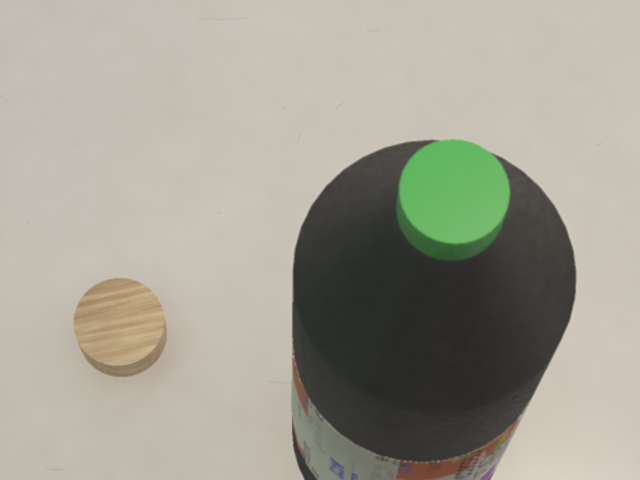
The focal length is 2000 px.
Q: The bottle located at (423,313) closer than 100 cm to the lens?
A: yes
Q: How far from the camera would you say the cylinder located at (120,327) is?
A: around 83.2 cm
Q: Which is the more distant of the surface at (495,249) and the surface at (296,475)?
A: the surface at (296,475)
Q: Estimate how far the surface at (537,417) lies from the cylinder located at (120,327) in the physical scene.
A: around 17.9 cm
Q: Tell me which of the surface at (398,197) and the surface at (537,417) is more distant from the lens.
A: the surface at (537,417)
Q: Depth comparison between the surface at (453,360) and the surface at (78,356): which is farther?
A: the surface at (78,356)
